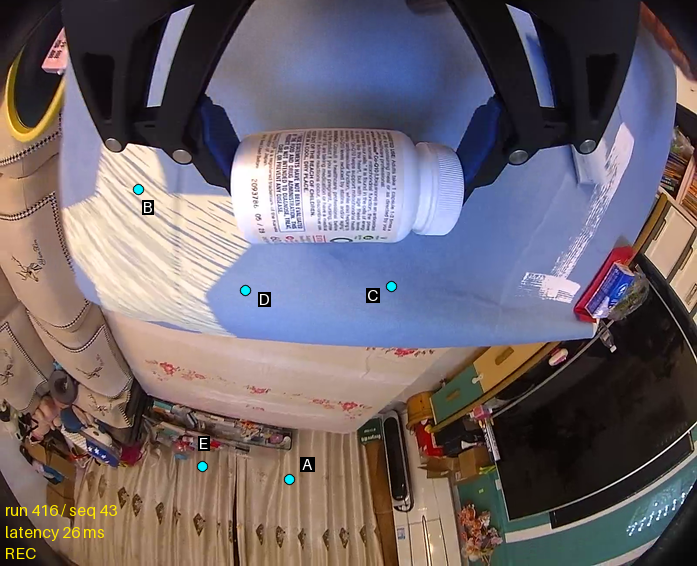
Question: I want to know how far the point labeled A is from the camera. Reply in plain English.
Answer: The point labeled A appears at a camera distance of 185.9 centimetres.

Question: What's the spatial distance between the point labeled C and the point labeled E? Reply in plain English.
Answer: The distance separating the point labeled C and the point labeled E is roughly 263.5 centimetres.

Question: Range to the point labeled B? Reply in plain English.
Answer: The range from the camera to the point labeled B is 13.5 centimetres.

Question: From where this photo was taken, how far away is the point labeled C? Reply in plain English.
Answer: The camera sees the point labeled C at a depth of 20.5 centimetres.

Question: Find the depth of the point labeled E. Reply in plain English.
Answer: The picture puts the point labeled E at a depth of 170.9 centimetres.

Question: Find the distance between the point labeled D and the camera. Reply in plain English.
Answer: The z-distance from the camera to the point labeled D is 18.6 centimetres.

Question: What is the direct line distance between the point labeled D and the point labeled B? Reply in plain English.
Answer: The straight-line distance between the point labeled D and the point labeled B is 11.3 centimetres.

